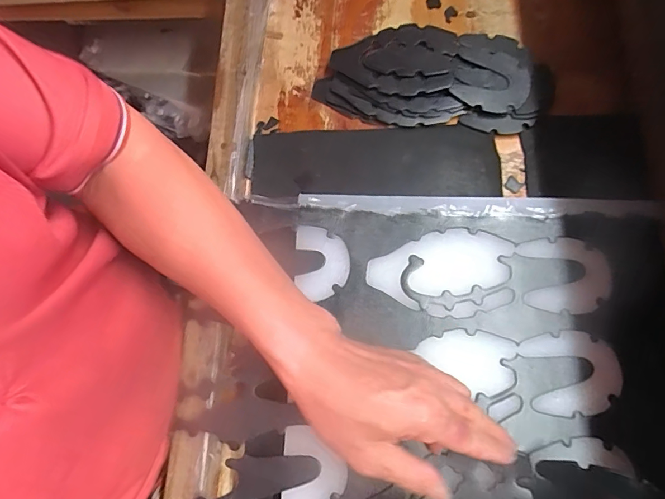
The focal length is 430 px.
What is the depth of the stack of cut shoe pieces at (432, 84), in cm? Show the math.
Edge pixels: (327, 67), (554, 90)
Real span ≈ 23.0 cm
Span in pixels = √((554 − 327)² + (90 − 67)²) = 228 px
Depth = focal length × real span / span in pixels = 430 × 23.0 / 228 = 43.4 cm
